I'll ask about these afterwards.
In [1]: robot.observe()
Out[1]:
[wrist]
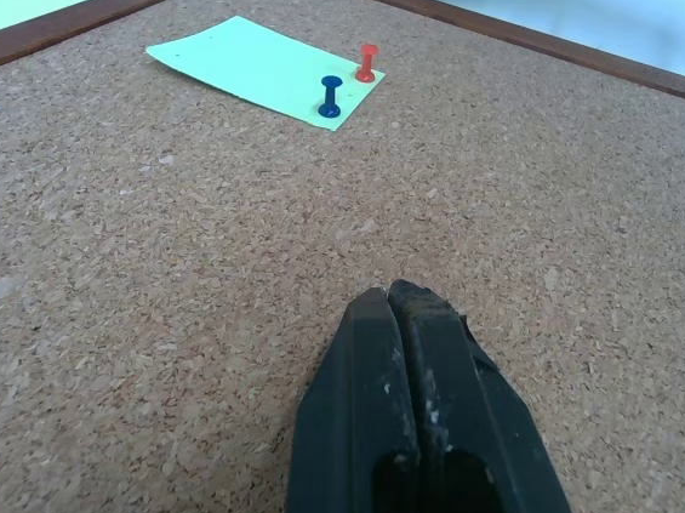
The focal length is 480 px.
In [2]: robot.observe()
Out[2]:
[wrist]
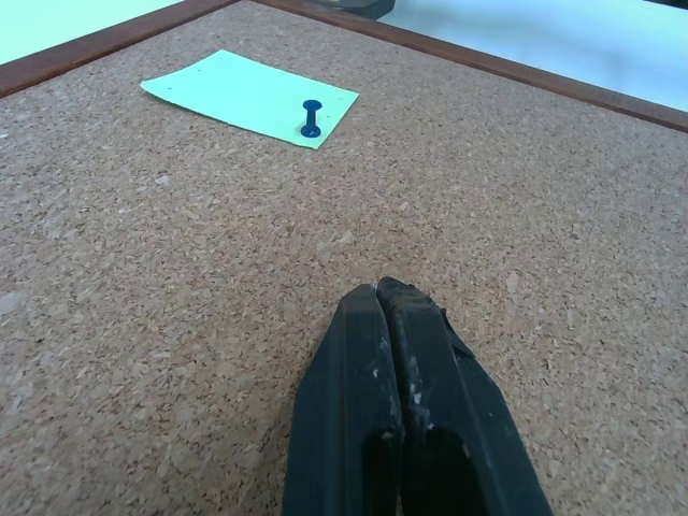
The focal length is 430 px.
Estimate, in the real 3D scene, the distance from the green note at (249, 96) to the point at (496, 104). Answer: ~110 millimeters
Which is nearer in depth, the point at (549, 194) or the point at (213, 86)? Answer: The point at (549, 194), by the look of it.
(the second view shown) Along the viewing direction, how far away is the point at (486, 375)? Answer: Maybe 76 millimeters.
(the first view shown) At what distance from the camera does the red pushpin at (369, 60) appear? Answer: 179 millimeters, roughly.
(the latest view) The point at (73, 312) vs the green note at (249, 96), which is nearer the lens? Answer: The point at (73, 312).
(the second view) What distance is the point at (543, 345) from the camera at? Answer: 107 millimeters or so.
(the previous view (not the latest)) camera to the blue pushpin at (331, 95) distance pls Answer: Depth: 157 millimeters.
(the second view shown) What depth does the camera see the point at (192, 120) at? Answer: Estimated at 157 millimeters.
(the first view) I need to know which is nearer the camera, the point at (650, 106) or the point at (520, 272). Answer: That's the point at (520, 272).
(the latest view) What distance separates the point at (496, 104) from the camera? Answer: Depth: 193 millimeters.
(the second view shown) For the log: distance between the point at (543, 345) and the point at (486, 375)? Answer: About 40 millimeters apart.
